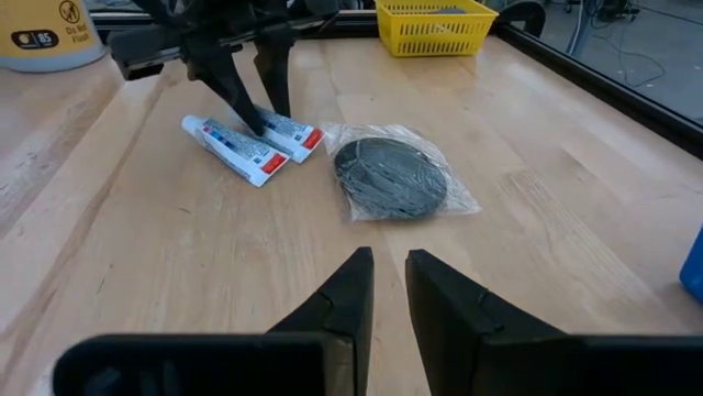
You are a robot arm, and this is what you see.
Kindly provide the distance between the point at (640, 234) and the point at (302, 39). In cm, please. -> I get 48.4 cm.
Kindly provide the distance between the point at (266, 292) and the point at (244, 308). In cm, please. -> I get 1.4 cm.
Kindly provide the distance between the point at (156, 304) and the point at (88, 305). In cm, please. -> I get 3.5 cm.
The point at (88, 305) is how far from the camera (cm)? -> It's 18.3 cm away.
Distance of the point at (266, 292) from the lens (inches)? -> The point at (266, 292) sits about 7.6 in away.
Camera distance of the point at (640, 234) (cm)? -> Depth: 24.1 cm.
